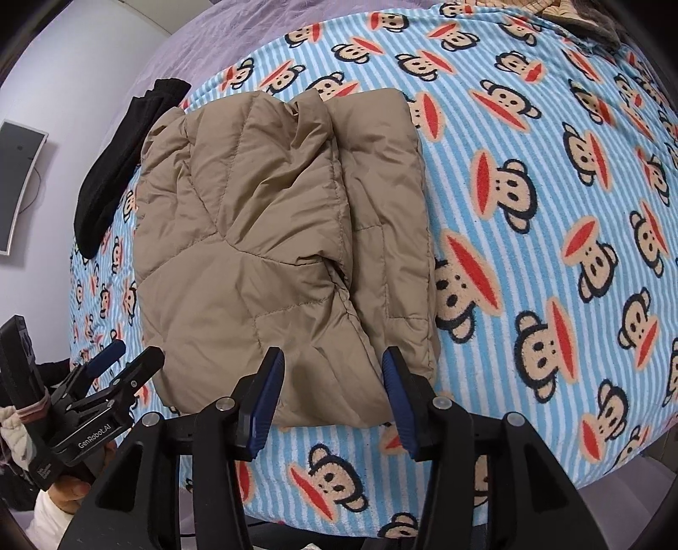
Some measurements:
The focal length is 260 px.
the spot at x=218, y=433 camera range = 62 mm
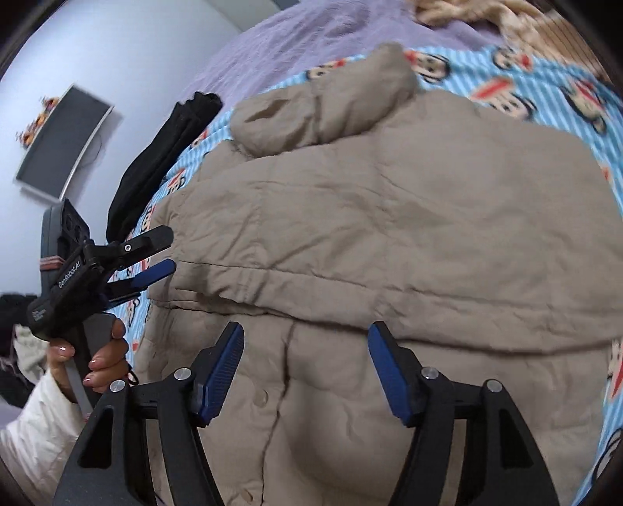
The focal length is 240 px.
the spot at x=471, y=305 camera range = 115 mm
